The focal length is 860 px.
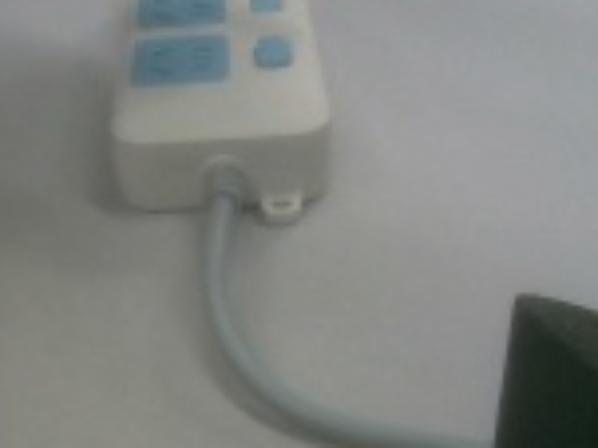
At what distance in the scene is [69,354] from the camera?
0.238m

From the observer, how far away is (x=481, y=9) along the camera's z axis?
1.273ft

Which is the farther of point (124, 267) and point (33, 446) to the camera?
point (124, 267)

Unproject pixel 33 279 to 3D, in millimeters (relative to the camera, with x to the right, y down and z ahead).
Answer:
(-83, 17, 261)

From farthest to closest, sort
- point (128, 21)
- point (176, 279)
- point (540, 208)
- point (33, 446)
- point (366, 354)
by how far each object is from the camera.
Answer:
point (128, 21)
point (540, 208)
point (176, 279)
point (366, 354)
point (33, 446)

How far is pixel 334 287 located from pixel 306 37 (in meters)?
0.101

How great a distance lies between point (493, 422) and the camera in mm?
225

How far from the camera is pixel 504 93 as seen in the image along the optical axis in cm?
34.0

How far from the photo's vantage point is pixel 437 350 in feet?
0.798

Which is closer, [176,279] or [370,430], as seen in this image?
[370,430]

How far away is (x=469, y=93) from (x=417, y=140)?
37mm

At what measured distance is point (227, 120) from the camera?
278 mm

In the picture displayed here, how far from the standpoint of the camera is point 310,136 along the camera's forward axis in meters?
0.275

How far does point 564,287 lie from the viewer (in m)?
0.263

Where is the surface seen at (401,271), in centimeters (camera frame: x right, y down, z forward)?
(3.0, 1.5, 26.6)

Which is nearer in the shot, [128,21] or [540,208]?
[540,208]

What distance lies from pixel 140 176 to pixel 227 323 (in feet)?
0.212

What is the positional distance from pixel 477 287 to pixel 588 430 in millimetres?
176

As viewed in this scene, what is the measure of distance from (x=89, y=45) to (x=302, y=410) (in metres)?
0.212

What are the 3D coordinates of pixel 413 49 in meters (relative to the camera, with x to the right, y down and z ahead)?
(0.044, -0.069, 0.363)

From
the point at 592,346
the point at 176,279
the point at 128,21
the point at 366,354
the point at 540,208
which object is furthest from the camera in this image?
the point at 128,21

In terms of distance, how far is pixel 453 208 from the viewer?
28.9 cm

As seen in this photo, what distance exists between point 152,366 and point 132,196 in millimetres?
69
